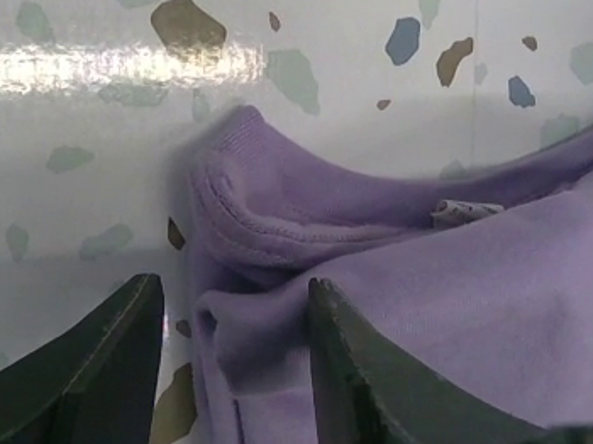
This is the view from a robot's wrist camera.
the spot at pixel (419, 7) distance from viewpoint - 20 centimeters
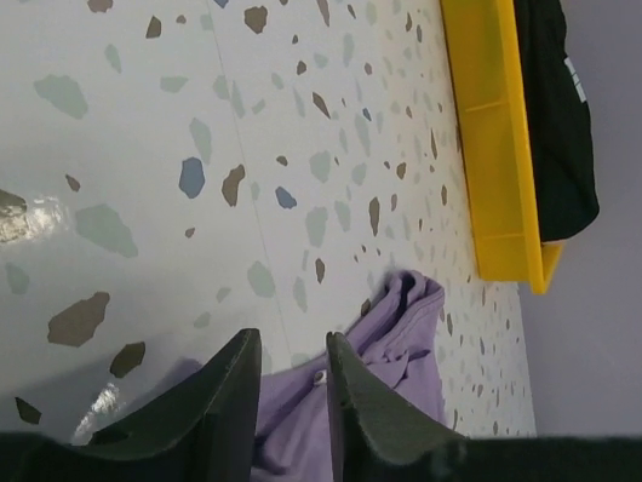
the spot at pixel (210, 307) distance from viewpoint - 18 centimeters
